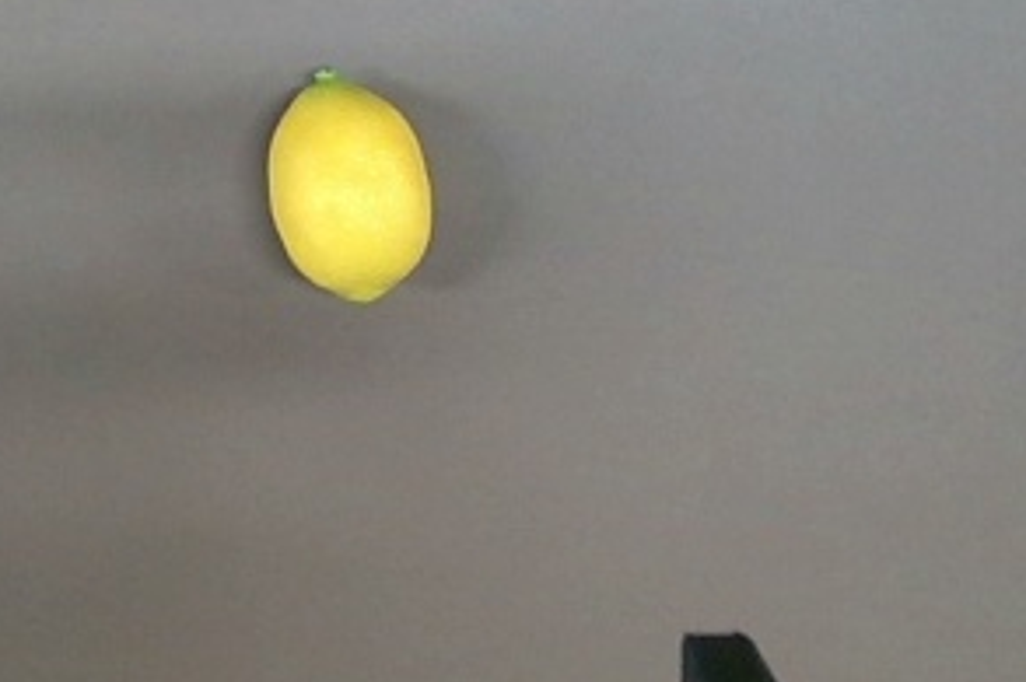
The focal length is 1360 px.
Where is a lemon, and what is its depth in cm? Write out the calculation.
Pixel: (348, 176)
Edge pixels: (348, 82), (348, 299)
Span in pixels = 299 - 82 = 217 px
Physical span ~ 8.5 cm
Depth = focal length * physical span / span in pixels = 1360 * 8.5 / 217 = 53.3 cm
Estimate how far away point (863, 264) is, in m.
0.562
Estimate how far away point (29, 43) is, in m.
0.571
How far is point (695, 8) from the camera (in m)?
0.551
